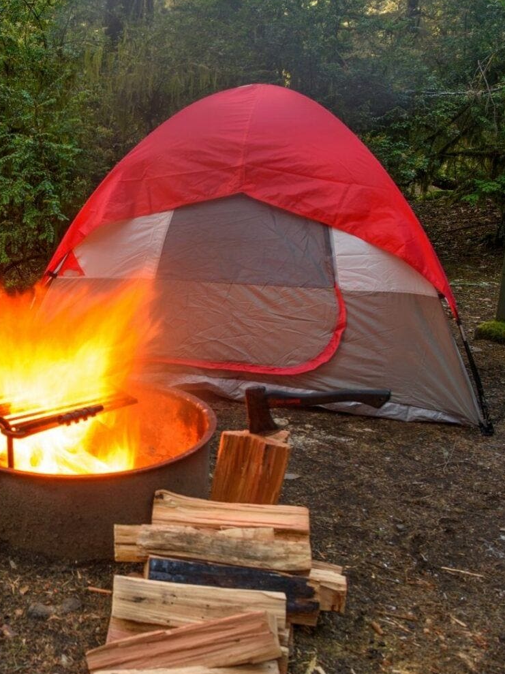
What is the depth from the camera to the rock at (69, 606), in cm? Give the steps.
Edge pixels: (58, 608), (81, 603)
True span across the view ≈ 8.9 cm
Apparent span = √((81 − 58)² + (608 − 603)²) = 24 px
Focal length ≈ 640 px
Distance from the camera = focal length × true span / apparent span = 640 × 8.9 / 24 = 237.3 cm
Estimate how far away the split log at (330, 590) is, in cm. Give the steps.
Edge pixels: (327, 563), (327, 612)
True span across the view ≈ 17.9 cm
Apparent span = 612 − 563 = 49 px
Distance from the camera = focal length × true span / apparent span = 640 × 17.9 / 49 = 233.8 cm
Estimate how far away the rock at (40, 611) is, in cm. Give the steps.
Edge pixels: (27, 609), (53, 614)
True span across the view ≈ 9.9 cm
Apparent span = √((53 − 27)² + (614 − 609)²) = 26 px
Distance from the camera = focal length × true span / apparent span = 640 × 9.9 / 26 = 243.7 cm
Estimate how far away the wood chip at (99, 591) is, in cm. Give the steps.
Edge pixels: (86, 588), (111, 593)
True span across the view ≈ 10.1 cm
Apparent span = √((111 − 86)² + (593 − 588)²) = 25 px
Distance from the camera = focal length × true span / apparent span = 640 × 10.1 / 25 = 258.6 cm
